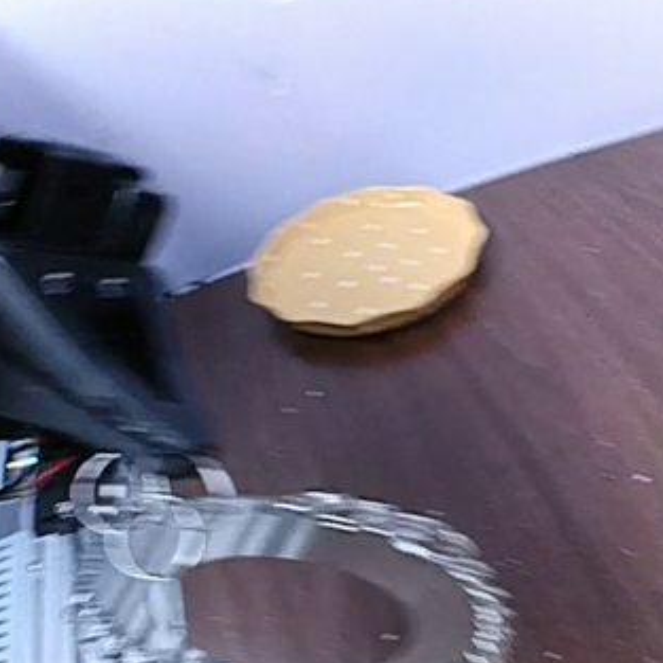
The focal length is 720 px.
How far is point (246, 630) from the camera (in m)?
0.41
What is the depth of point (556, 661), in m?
0.34
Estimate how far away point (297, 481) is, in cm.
46.8
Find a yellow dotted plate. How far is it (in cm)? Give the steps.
Location: (373, 259)
Endpoints: (251, 295), (483, 229)
Size in pixels = sqrt((483 - 251)^2 + (295 - 229)^2) = 241 px
Physical size: about 19.7 cm
Distance from the camera = focal length * physical size / size in pixels = 720 * 19.7 / 241 = 58.9 cm
